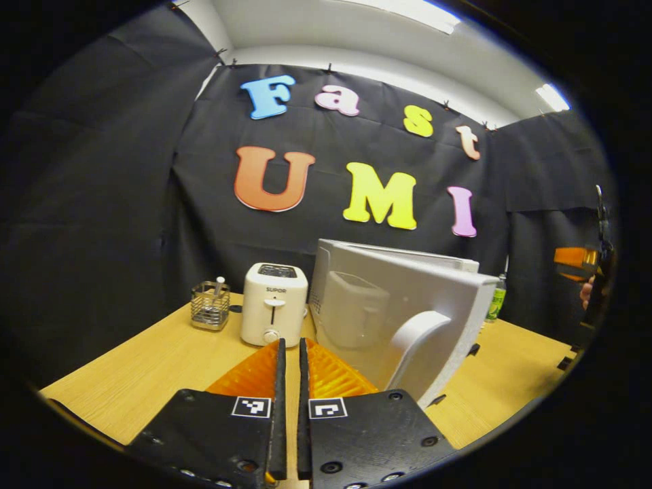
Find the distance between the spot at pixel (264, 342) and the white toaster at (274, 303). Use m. about 0.098 meters
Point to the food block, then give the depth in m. no food block in this image
